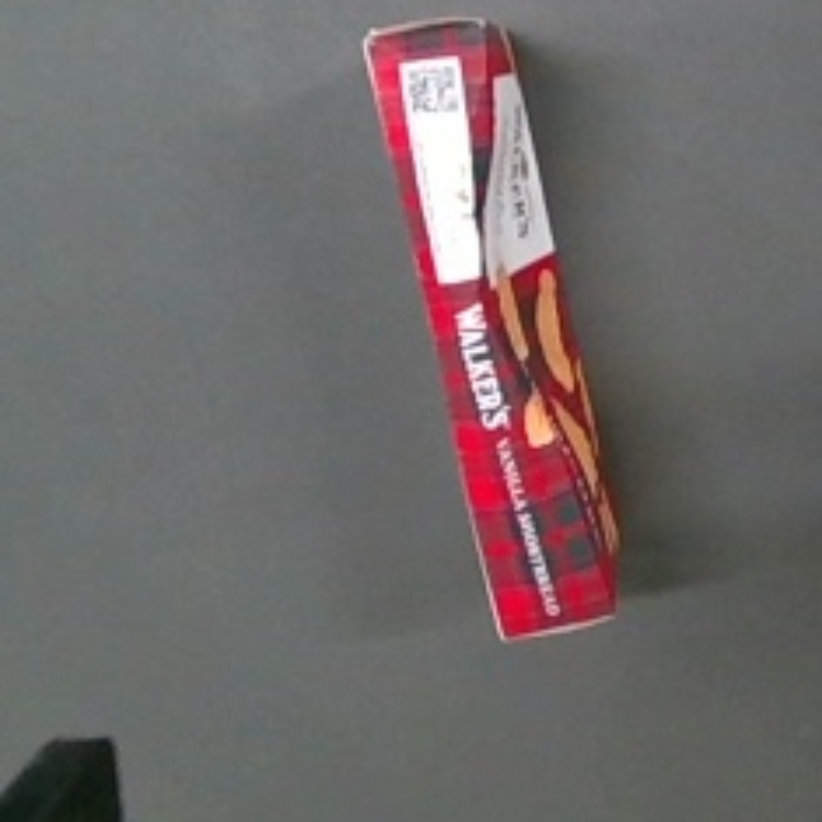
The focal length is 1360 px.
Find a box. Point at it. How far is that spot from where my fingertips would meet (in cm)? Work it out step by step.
Where the fingertips would meet: pixel (507, 743), depth ≈ 16.3 cm
Box: pixel (501, 327), depth ≈ 45.9 cm
Forward = object depth - fingertip depth = 45.9 - 16.3 = 29.6 cm
Right of the fingertips ≈ -2.4 cm
Down from the fingertips ≈ -4.6 cm
Straight-line distance = √(forward² + right² + down²) = √(29.6² + (-2.4)² + (-4.6)²) = 30.1 cm
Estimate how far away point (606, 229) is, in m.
0.55
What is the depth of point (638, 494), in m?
0.57
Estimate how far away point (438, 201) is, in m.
0.45
